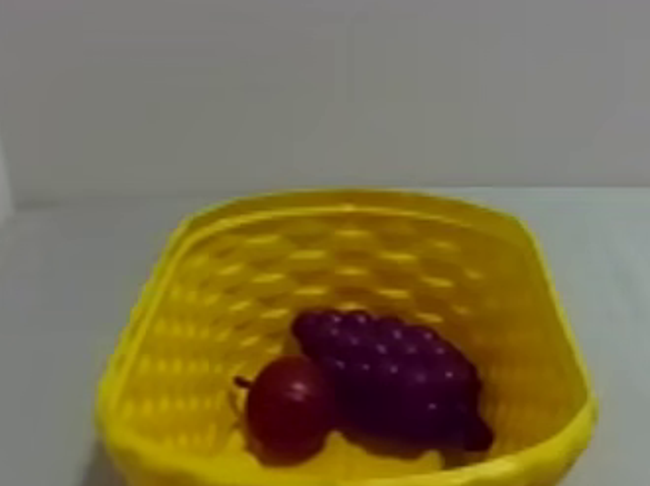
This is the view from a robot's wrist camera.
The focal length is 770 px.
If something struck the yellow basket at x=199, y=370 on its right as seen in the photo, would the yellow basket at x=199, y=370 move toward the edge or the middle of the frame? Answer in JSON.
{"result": "the edge"}

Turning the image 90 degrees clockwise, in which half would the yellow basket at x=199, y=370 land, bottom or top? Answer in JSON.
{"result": "top"}

